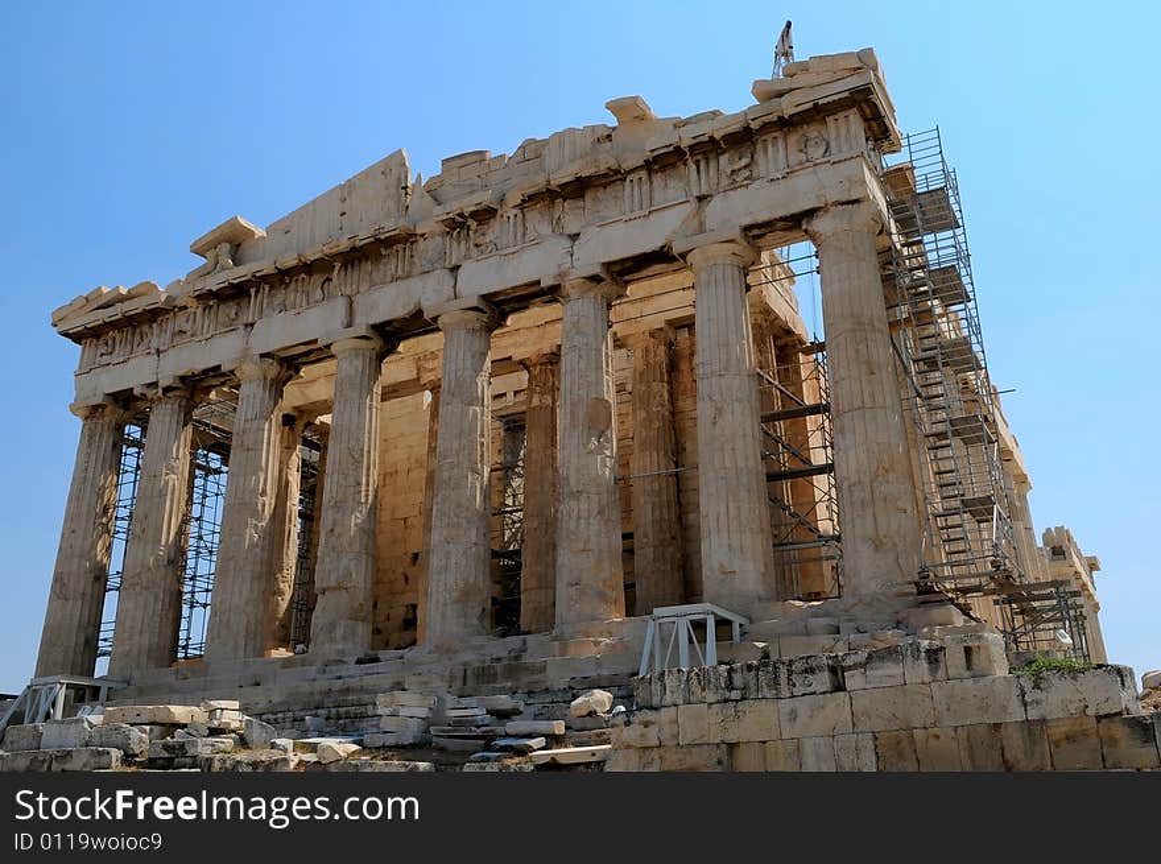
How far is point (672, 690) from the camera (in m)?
9.289
